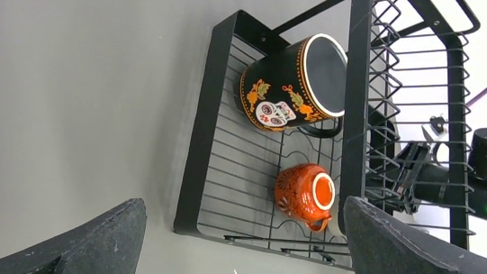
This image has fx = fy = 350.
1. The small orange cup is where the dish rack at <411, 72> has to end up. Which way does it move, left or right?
left
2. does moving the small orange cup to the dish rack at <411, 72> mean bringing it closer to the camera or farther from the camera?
farther
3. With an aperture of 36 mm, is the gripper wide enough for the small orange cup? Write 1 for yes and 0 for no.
0
